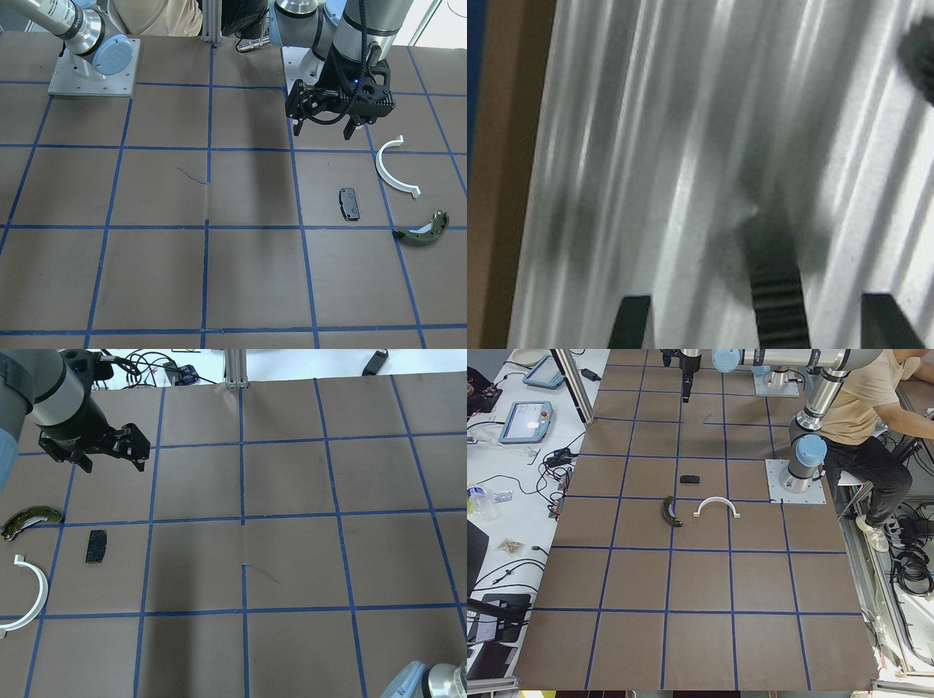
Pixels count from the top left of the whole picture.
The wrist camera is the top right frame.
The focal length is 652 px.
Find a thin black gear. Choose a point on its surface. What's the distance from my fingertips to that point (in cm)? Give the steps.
Where the fingertips would meet: pixel (756, 330), depth ≈ 16.0 cm
Thin black gear: pixel (778, 290), depth ≈ 15.3 cm
Ahead = object depth - fingertip depth = 15.3 - 16.0 = -0.7 cm
Right of the fingertips ≈ 0.5 cm
Down from the fingertips ≈ -1.2 cm
Distance = √(ahead² + right² + down²) = √((-0.7)² + 0.5² + (-1.2)²) = 1.5 cm
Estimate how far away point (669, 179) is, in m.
0.157
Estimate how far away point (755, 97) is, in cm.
15.2
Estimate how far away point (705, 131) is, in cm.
15.4
